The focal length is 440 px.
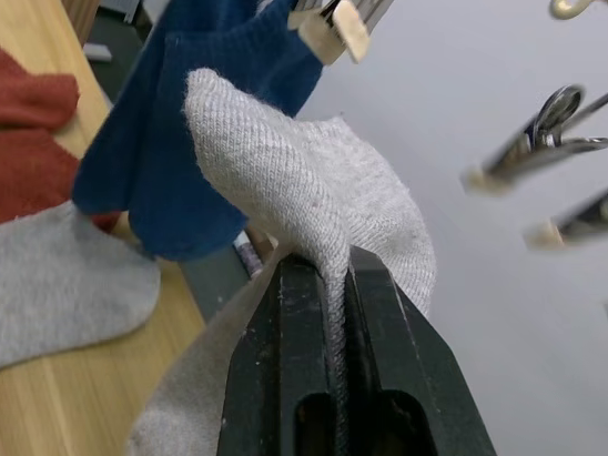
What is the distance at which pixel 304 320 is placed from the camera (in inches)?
2.67

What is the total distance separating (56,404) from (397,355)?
220mm

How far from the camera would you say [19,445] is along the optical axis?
0.657 ft

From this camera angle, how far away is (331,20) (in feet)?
0.492

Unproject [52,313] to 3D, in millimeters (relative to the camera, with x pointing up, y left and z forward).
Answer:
(-47, 137, 232)

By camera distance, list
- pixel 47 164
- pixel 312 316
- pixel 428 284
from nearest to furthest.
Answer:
pixel 312 316 < pixel 428 284 < pixel 47 164

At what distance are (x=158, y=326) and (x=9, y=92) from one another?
0.205 metres

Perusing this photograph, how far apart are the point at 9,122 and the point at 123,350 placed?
18.0cm

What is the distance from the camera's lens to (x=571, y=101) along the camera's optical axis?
0.150 m

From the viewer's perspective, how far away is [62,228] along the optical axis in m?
0.259

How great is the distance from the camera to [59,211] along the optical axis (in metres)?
0.262

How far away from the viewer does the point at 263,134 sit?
0.272 ft

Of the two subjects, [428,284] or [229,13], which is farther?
[229,13]

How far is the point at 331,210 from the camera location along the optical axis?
0.272ft

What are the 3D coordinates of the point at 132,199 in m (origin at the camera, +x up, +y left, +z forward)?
(0.018, 0.106, 0.263)

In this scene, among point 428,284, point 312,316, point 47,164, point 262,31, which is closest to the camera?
point 312,316

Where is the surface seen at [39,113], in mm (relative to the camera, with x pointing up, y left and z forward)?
(85, 196, 309)

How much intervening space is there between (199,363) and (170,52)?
0.150 meters

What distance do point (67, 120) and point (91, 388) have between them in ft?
0.671

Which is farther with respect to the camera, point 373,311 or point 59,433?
point 59,433

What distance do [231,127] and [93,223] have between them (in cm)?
23.1

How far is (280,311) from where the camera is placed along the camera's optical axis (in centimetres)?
6.9

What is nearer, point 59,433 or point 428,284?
point 428,284
